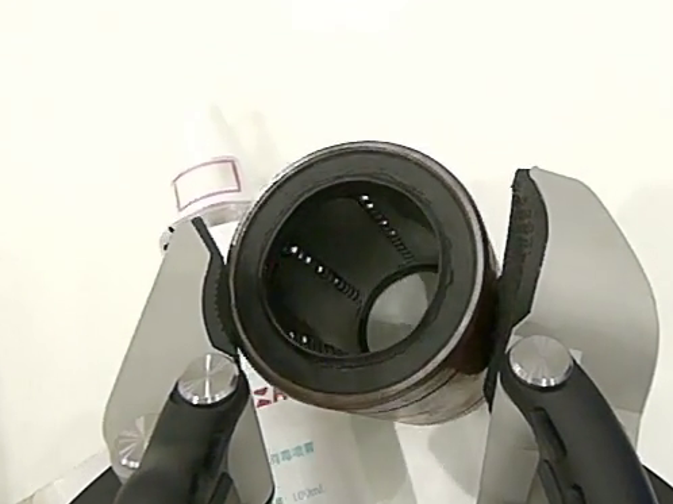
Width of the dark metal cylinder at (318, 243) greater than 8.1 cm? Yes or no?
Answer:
no
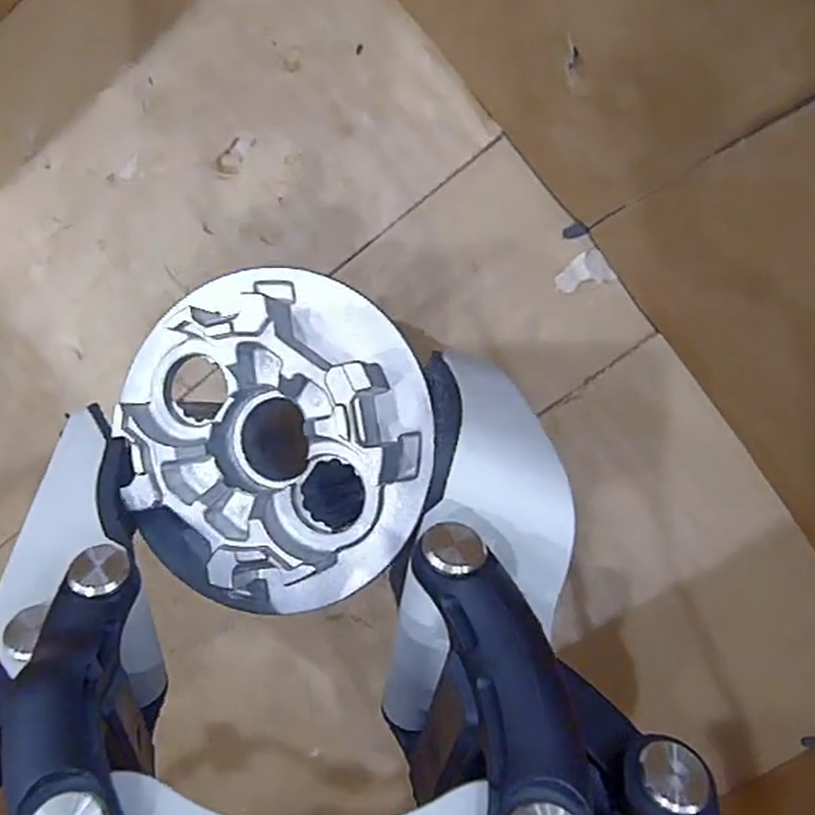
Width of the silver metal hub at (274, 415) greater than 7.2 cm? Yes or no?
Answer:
no
